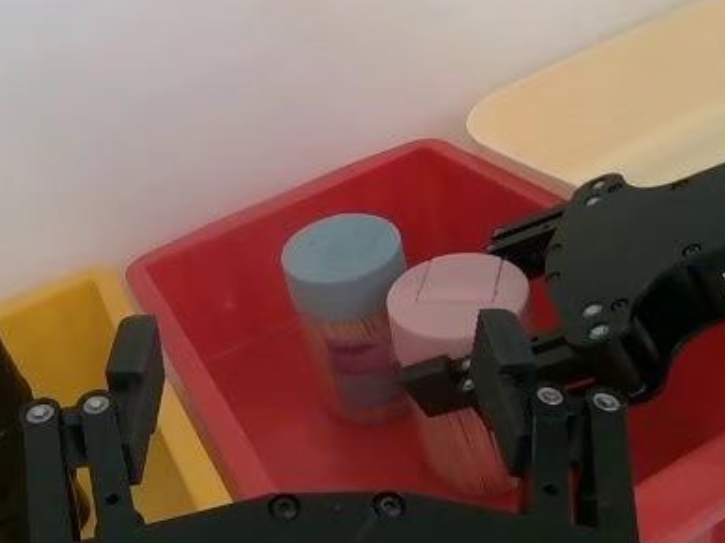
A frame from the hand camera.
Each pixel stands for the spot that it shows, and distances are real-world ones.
How far apart, point to point, are point (x=270, y=409) and point (x=695, y=356)? Answer in a sentence. The vector from point (x=270, y=409) to point (x=695, y=356) has a length of 7.2in.
Estimate the camera's range to point (x=94, y=334). Answer in a sentence. The camera is separated from point (x=94, y=334) by 14.1in.
Need to know the nearer one: point (x=336, y=191) or point (x=197, y=384). Answer in a sentence. Between point (x=336, y=191) and point (x=197, y=384), the one more in the foreground is point (x=197, y=384).
Depth reading at point (x=364, y=352)? Answer in a sentence. Measured from the camera, point (x=364, y=352) is 12.2in away.
Report the point-to-point distance between point (x=197, y=384) and point (x=94, y=334). Answer in a sentence. The straight-line distance between point (x=197, y=384) and point (x=94, y=334) is 4.6in.
Depth estimate for point (x=695, y=356), please. Answer in a sentence. As far as I can tell, point (x=695, y=356) is 11.4in from the camera.
